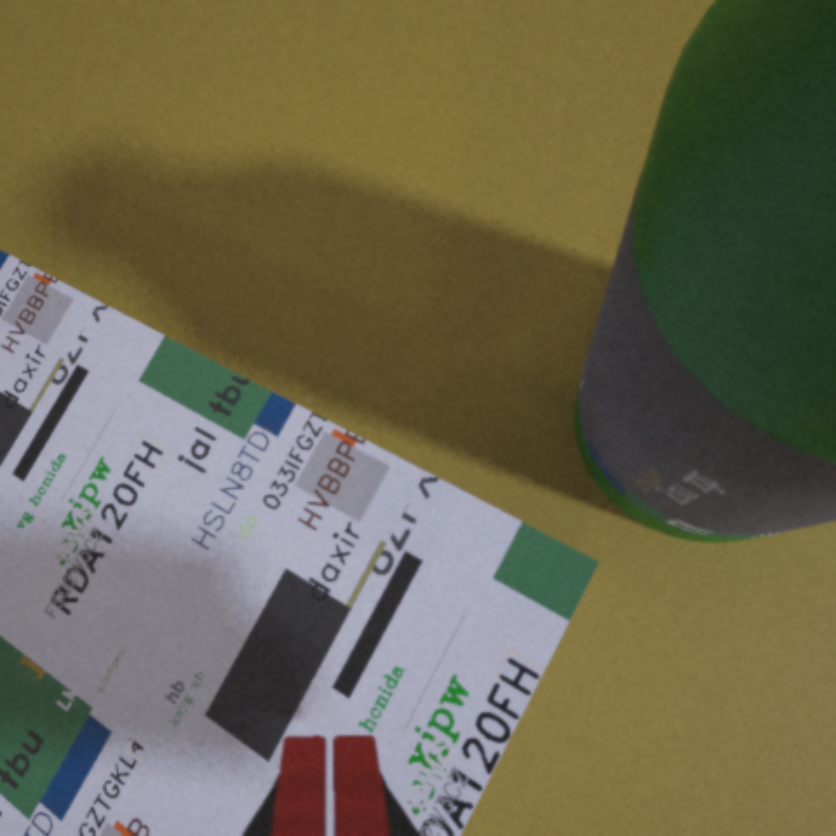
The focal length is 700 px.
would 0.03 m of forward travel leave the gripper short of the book yes
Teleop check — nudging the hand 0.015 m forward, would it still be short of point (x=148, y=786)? yes
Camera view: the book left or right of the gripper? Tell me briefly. The book? left.
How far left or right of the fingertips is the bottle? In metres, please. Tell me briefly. 0.033 m right, roughly.
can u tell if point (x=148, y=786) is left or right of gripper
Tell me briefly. I'm going with left.
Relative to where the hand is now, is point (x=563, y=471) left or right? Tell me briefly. My answer: right.
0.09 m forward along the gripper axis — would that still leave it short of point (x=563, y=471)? no
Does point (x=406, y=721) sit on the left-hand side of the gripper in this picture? no
